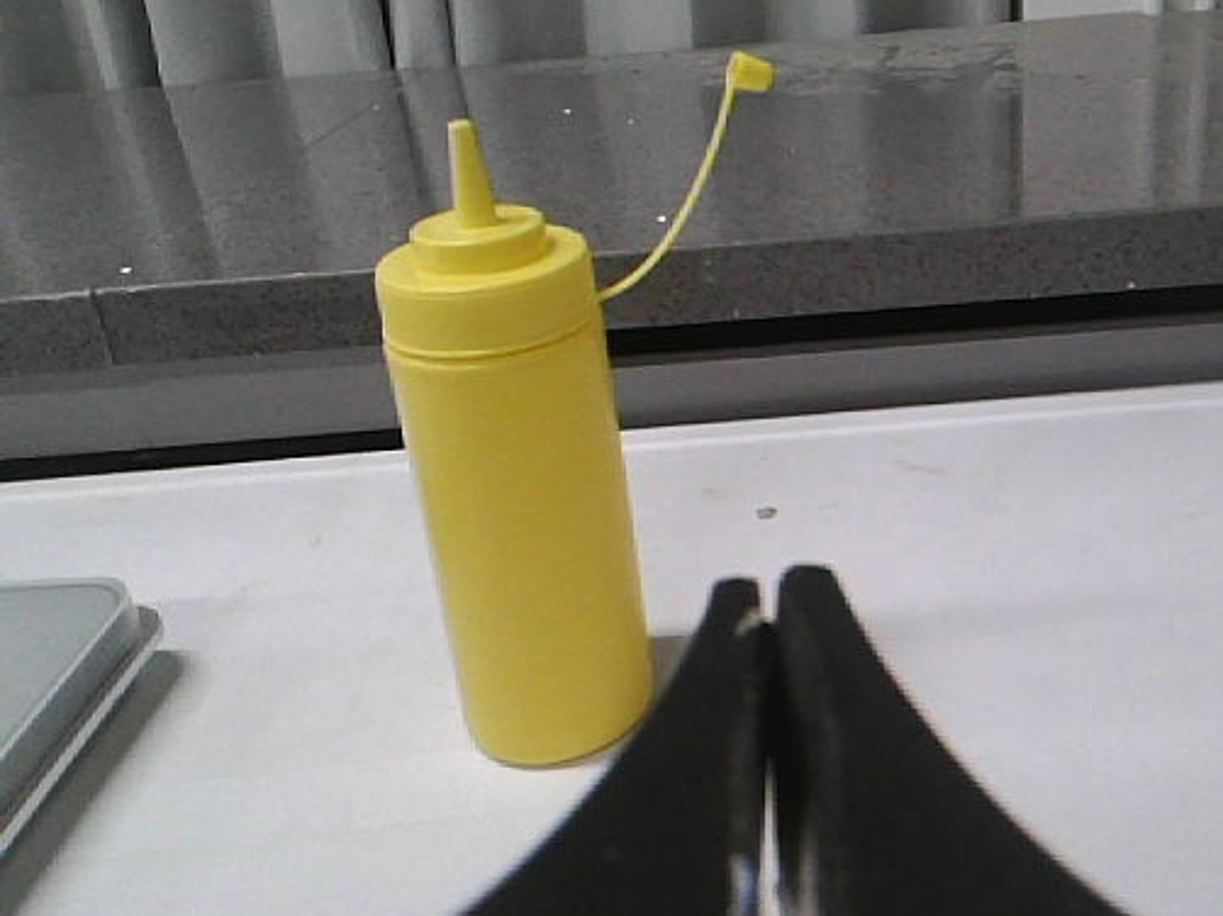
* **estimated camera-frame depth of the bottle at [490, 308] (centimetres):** 32.3
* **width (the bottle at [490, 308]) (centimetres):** 6.0
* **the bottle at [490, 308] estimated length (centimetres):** 20.1
